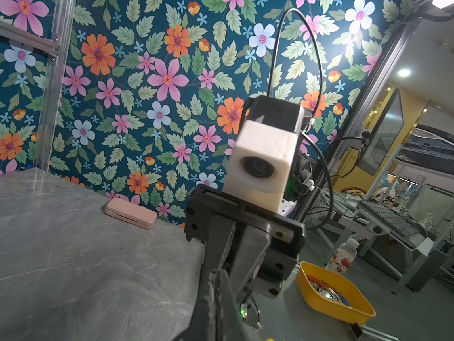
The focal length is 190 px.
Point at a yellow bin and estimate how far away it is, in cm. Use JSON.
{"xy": [355, 314], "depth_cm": 61.2}
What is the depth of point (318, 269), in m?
0.74
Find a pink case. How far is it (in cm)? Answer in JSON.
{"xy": [132, 213], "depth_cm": 64.7}
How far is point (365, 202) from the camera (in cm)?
56.2
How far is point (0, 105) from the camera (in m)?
0.56
